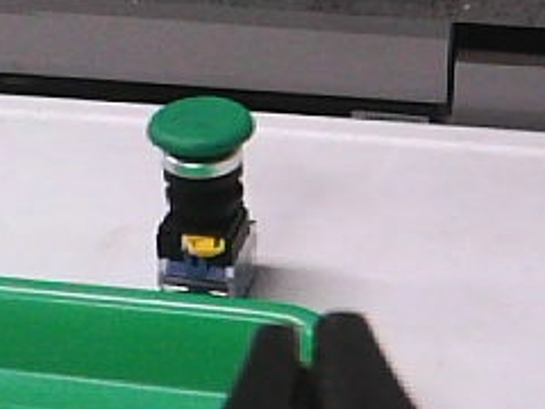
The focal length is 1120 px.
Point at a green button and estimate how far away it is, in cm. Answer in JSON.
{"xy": [198, 130], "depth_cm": 39.4}
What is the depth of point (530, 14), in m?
0.51
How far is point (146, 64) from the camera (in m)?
0.58
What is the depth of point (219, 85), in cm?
58.0
